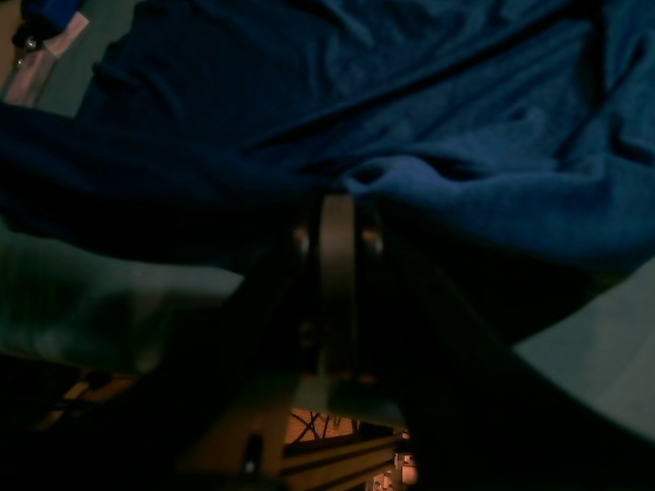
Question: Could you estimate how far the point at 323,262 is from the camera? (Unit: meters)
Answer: 0.092 m.

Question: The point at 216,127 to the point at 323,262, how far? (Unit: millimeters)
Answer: 361 mm.

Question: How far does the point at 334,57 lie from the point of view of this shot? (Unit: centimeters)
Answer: 38.3 cm.

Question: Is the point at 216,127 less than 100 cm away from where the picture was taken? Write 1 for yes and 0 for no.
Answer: 1

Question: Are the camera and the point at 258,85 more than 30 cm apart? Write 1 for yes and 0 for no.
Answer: 1

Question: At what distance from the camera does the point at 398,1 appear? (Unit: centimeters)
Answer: 37.1 cm.

